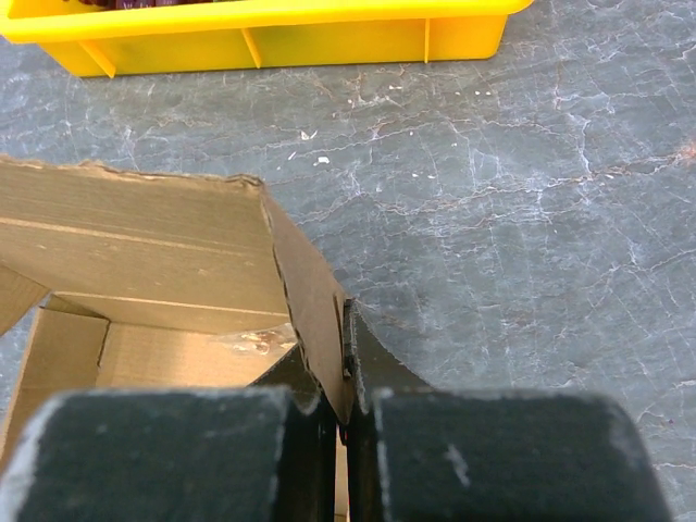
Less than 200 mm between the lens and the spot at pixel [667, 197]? no
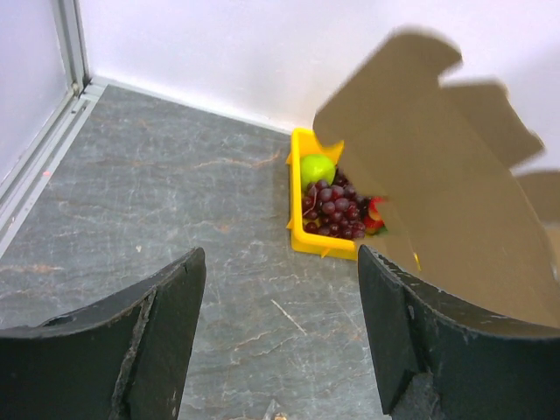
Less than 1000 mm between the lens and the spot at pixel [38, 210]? yes
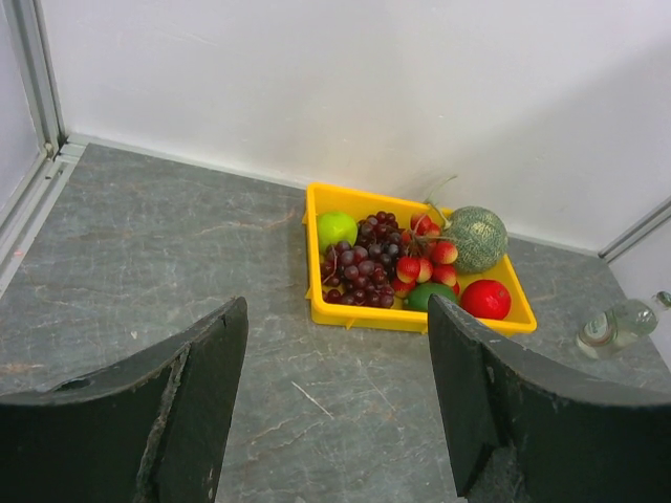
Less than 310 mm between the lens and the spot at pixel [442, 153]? no
